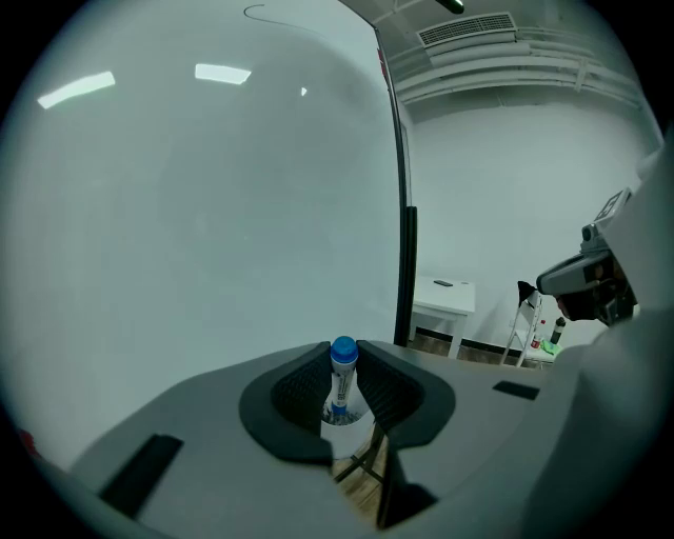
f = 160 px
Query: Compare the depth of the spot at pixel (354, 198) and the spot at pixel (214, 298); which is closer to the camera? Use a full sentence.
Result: The nearer to the camera, of the spot at pixel (354, 198) and the spot at pixel (214, 298), is the spot at pixel (214, 298).
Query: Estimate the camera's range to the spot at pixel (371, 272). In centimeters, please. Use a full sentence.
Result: The spot at pixel (371, 272) lies at roughly 20.5 centimetres from the camera.
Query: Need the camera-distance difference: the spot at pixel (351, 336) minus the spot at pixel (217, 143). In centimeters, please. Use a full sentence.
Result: Seen from the camera, the spot at pixel (351, 336) lies further off than the spot at pixel (217, 143) by about 11.5 centimetres.
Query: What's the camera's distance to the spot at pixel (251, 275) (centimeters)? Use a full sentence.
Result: In camera coordinates, the spot at pixel (251, 275) has a depth of 10.8 centimetres.
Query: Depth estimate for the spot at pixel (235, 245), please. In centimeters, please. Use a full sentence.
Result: From where the picture was taken, the spot at pixel (235, 245) is about 9.9 centimetres away.
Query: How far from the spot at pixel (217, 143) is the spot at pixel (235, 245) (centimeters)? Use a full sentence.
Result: A straight line from the spot at pixel (235, 245) to the spot at pixel (217, 143) would be 7.5 centimetres long.
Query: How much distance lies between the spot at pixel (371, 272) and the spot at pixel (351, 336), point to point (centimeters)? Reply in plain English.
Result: Straight-line distance, the spot at pixel (371, 272) to the spot at pixel (351, 336): 8.7 centimetres.
